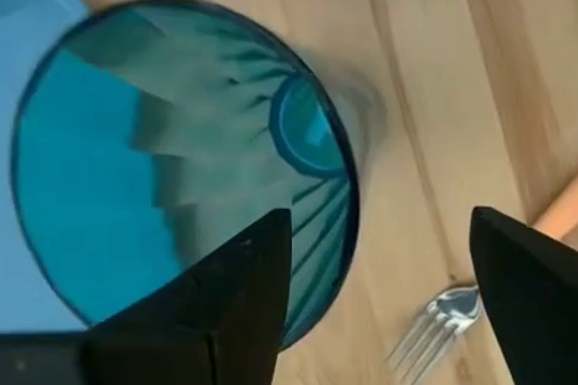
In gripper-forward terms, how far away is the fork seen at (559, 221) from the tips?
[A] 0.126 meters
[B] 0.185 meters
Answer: [A]
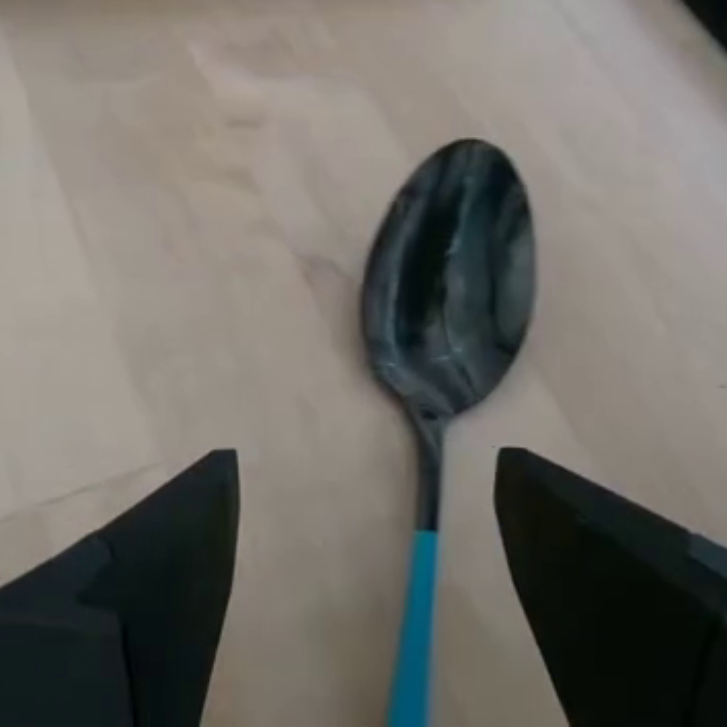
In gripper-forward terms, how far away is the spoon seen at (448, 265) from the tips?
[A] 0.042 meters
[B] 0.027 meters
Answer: [A]
